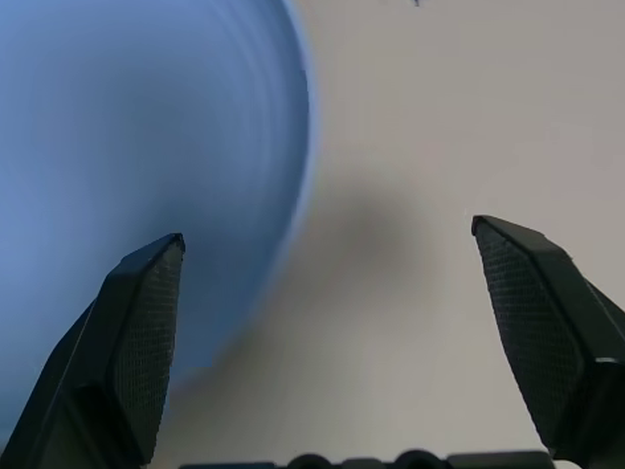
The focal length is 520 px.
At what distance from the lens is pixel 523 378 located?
103mm

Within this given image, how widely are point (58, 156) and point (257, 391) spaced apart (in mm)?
112

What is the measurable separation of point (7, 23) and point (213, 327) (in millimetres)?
144

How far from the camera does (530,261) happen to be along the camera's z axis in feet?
0.328

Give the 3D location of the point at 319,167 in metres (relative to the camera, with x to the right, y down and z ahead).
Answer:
(0.002, -0.024, 0.184)

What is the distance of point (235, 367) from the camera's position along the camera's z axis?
0.583 feet

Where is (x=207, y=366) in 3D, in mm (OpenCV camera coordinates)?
(-36, 45, 178)

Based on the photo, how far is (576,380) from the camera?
0.082 meters

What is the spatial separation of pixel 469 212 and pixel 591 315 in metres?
0.098

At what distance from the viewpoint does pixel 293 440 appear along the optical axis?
0.577 ft

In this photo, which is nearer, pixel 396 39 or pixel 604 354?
pixel 604 354

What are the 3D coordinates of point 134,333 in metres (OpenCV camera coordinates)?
(-0.032, 0.018, 0.092)

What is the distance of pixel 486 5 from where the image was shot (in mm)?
187

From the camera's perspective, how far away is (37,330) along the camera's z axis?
18.4 cm

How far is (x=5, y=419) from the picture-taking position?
17.0 cm

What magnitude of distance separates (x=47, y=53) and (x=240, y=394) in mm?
147

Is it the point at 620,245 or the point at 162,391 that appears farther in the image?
the point at 620,245

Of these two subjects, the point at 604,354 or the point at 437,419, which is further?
the point at 437,419

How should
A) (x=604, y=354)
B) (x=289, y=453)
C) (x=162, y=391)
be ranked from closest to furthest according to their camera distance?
(x=604, y=354)
(x=162, y=391)
(x=289, y=453)

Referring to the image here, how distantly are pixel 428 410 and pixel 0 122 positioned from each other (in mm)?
187

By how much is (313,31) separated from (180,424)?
14.7cm

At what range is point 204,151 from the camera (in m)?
0.185

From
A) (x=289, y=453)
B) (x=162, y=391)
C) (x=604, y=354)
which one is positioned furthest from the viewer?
(x=289, y=453)
